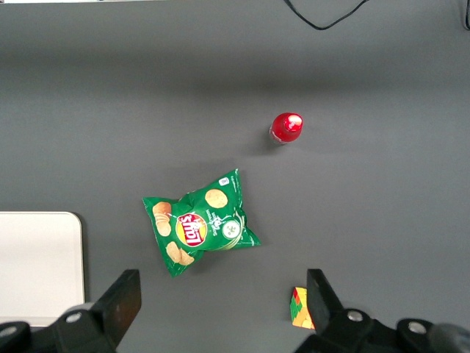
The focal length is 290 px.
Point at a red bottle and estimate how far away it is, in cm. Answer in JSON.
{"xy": [286, 127], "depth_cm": 46.1}
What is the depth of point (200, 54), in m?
0.583
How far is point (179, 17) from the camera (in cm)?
57.8
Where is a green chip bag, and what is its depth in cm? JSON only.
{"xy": [198, 229], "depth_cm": 51.8}
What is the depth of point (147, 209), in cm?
56.8
